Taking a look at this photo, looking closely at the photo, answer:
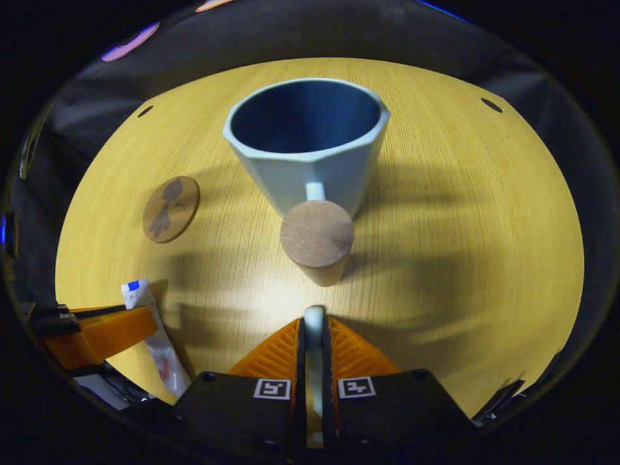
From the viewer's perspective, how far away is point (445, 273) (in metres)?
0.124

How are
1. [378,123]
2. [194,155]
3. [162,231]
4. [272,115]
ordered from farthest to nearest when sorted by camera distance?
[194,155]
[162,231]
[272,115]
[378,123]

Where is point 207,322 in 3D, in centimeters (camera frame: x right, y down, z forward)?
(-8.1, 8.0, 13.5)

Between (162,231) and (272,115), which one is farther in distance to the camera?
(162,231)

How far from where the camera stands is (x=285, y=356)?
8.7 centimetres

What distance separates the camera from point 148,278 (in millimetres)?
152

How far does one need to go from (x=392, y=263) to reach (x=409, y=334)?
0.059m

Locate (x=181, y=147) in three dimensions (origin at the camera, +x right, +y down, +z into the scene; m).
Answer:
(-0.163, -0.124, 0.206)

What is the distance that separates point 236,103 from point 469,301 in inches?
14.41

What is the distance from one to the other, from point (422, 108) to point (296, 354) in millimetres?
304

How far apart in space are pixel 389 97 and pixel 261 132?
0.204 metres

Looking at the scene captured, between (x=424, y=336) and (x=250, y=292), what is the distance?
130 mm

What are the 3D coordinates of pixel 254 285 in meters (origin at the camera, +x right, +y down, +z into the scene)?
(-0.040, 0.043, 0.142)

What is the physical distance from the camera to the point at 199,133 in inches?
8.30

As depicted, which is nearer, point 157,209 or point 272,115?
point 272,115

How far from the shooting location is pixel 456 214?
13.7 cm

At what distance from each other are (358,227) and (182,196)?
0.165 meters

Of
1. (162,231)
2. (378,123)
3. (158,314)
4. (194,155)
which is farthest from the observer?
(194,155)

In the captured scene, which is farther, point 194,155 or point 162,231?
point 194,155

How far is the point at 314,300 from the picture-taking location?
13.2cm

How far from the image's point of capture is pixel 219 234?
15.9 cm

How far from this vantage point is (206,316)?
13.6cm

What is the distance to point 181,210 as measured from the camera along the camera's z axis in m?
0.167
